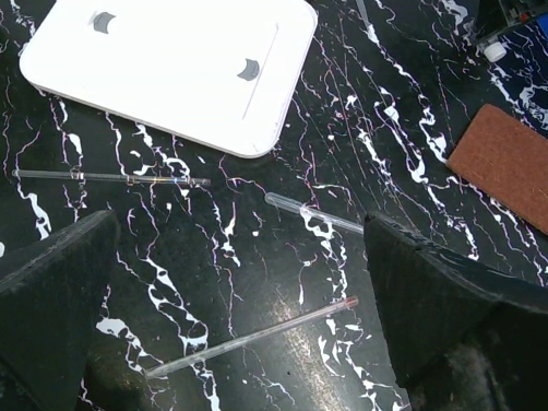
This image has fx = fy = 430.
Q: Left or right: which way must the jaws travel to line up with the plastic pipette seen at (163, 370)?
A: Left.
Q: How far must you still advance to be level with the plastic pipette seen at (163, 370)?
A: 0.022 metres.
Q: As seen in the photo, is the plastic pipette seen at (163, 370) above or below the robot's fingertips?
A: Below.
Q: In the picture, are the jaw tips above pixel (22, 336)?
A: Yes.
